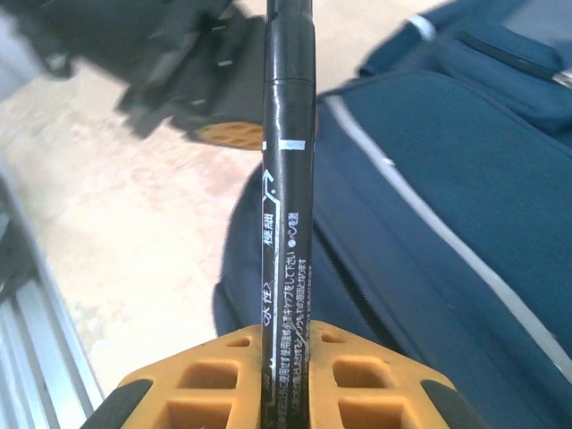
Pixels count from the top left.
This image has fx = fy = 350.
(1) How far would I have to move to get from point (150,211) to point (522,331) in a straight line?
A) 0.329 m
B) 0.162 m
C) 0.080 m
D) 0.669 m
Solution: A
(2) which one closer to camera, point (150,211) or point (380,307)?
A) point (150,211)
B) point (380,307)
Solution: B
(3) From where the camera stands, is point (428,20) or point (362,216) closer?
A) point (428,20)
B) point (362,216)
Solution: B
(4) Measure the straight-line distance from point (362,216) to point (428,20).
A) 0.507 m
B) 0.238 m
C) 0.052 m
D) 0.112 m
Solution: B
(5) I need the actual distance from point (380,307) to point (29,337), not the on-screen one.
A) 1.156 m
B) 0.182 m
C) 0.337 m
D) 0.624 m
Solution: C
